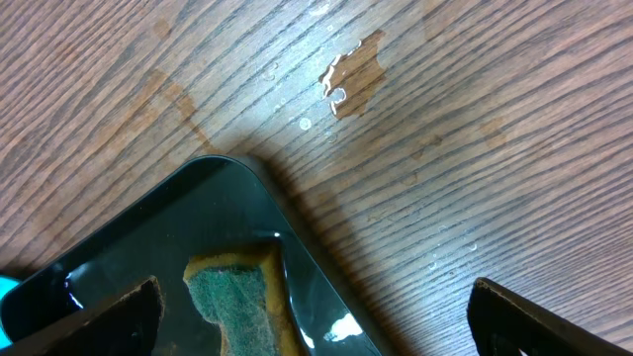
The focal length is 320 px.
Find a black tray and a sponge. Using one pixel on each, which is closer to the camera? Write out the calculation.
Black tray: pixel (109, 262), depth ≈ 21.2 cm
Sponge: pixel (232, 303), depth ≈ 17.9 cm
Comparison: 17.9 < 21.2
Answer: sponge
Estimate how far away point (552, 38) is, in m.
0.153
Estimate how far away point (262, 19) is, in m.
0.166
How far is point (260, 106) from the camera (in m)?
0.177
